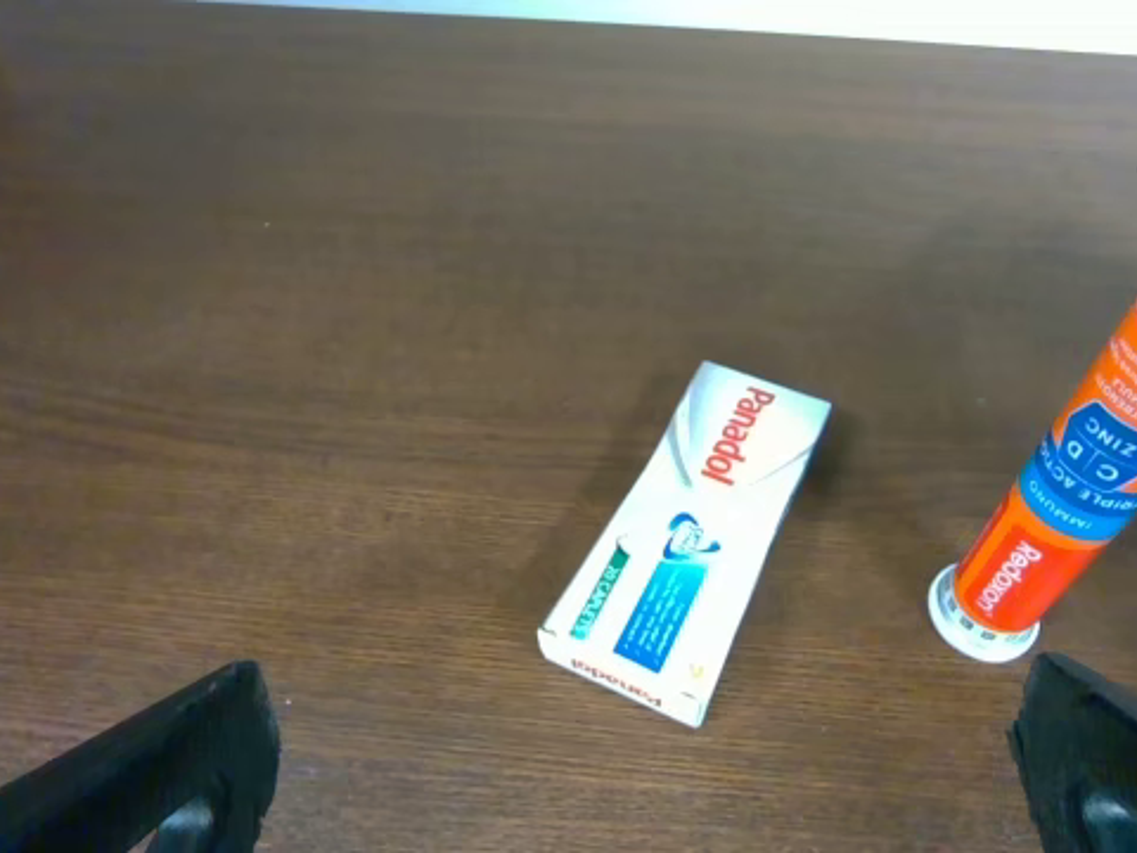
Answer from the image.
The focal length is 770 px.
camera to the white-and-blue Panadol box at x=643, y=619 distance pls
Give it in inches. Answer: 8.5 inches
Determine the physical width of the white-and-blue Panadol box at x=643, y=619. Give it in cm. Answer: 4.6 centimeters
